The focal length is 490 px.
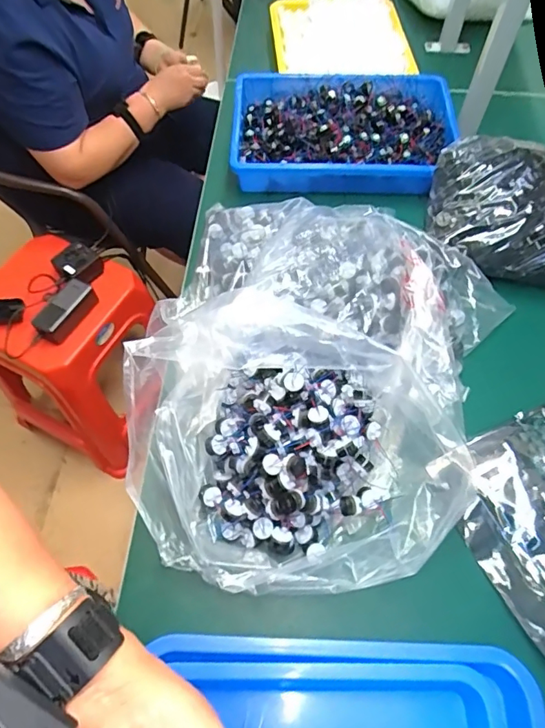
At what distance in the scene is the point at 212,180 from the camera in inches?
32.89

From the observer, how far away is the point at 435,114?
33.42 inches

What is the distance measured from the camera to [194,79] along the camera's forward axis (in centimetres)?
103.4

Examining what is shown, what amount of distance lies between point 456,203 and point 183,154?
91.3 cm

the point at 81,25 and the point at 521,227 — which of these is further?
the point at 81,25

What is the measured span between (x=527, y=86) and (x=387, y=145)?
0.391 meters

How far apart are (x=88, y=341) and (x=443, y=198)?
2.362 ft

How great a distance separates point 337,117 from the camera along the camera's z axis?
82.2cm

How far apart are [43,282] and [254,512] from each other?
0.800 metres

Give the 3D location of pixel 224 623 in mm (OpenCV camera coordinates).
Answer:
(-52, 278, 520)

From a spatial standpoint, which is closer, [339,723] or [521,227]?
[339,723]

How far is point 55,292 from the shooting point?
104.3cm

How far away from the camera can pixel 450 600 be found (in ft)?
1.719

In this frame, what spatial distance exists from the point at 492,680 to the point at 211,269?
0.564 m

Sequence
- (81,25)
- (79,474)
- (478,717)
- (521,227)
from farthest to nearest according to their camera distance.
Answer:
1. (79,474)
2. (81,25)
3. (521,227)
4. (478,717)

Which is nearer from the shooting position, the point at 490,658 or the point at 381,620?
the point at 490,658

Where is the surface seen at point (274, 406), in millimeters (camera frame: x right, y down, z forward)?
(2, 46, 527)

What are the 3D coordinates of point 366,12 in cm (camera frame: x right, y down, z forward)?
(21.5, -80.2, 111.0)

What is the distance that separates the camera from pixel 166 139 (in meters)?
1.311

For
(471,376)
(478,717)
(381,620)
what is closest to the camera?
(478,717)

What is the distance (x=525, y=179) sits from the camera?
0.668m

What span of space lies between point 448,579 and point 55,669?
406 millimetres

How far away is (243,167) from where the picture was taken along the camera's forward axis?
77.0cm
